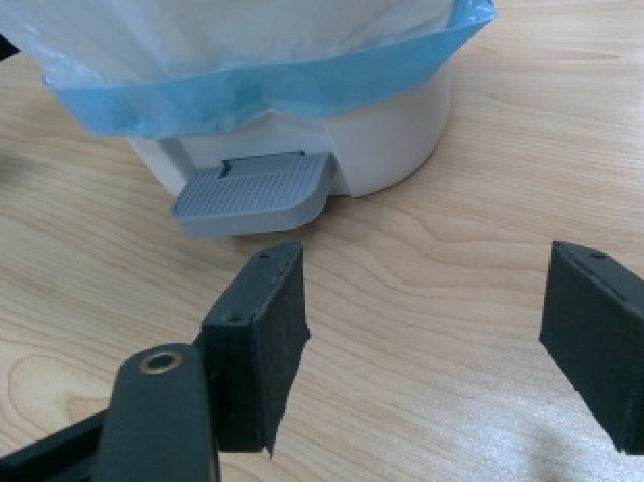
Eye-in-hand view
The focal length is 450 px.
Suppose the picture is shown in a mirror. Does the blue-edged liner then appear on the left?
no

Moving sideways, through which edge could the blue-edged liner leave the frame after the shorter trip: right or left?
left

